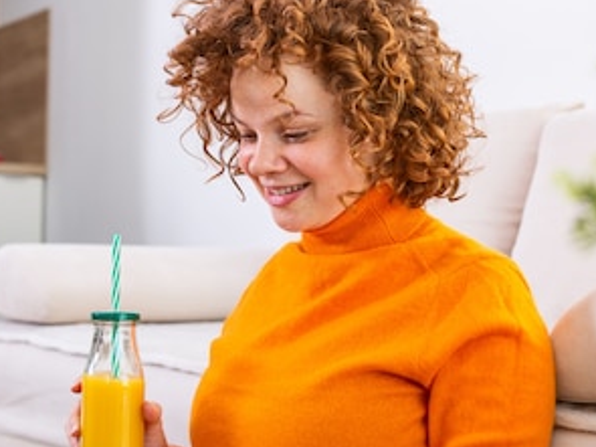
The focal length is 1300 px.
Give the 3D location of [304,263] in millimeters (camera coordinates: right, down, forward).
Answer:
(6, 39, 1262)

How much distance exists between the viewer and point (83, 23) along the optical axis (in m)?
5.10

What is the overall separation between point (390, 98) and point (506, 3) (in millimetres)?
1802

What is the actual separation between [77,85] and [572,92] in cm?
282

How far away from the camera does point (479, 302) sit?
3.51 ft

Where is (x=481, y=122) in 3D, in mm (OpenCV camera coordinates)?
(341, -187, 2423)

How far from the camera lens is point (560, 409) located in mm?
1220

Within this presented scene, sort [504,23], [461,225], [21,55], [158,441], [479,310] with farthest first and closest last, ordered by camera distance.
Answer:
[21,55]
[504,23]
[461,225]
[158,441]
[479,310]

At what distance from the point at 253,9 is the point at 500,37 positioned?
182 cm

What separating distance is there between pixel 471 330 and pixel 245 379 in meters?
0.25

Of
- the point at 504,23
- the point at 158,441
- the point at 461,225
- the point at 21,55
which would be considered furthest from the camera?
the point at 21,55

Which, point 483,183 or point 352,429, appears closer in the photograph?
point 352,429

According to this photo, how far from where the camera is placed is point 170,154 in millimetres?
4432

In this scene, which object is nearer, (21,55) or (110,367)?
(110,367)

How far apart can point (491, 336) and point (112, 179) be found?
3.87m

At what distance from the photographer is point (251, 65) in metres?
1.18

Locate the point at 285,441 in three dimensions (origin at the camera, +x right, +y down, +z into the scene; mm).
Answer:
(-11, 191, 1136)

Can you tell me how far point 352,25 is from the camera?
3.86 ft

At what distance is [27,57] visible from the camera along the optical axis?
18.5 feet

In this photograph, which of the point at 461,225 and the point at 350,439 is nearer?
the point at 350,439

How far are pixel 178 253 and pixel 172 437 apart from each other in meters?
1.04

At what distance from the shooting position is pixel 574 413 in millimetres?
1188

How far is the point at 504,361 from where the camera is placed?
3.43 feet
